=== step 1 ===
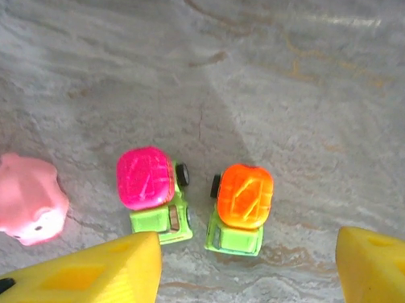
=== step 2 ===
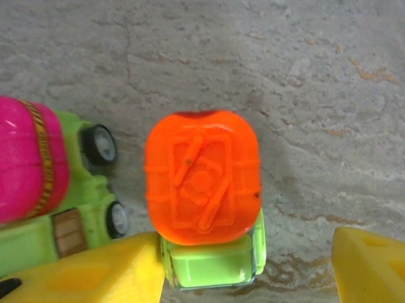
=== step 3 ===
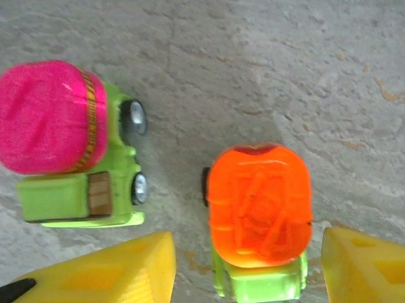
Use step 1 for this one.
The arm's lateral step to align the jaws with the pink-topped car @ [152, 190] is 2 in left.
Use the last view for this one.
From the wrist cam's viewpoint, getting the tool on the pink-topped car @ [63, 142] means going up.
